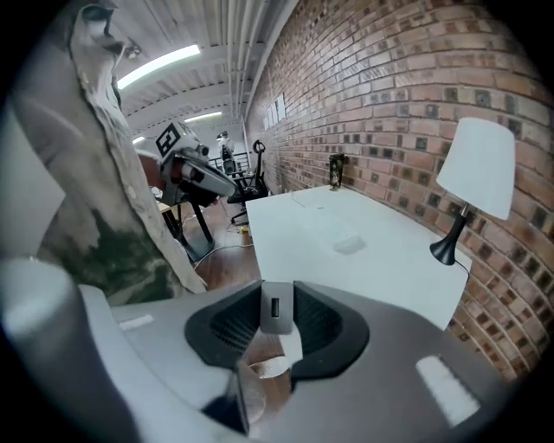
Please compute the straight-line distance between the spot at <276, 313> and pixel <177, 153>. 10.8 in
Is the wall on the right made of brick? Yes, the wall on the right is made of reddish bricks.
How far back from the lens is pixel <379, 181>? 19.6 in
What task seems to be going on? A gripper is being held near a mostly empty white table, but the exact task isn't clear.
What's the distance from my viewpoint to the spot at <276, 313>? 3.7 in
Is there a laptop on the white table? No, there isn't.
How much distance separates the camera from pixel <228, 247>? 60.8 in
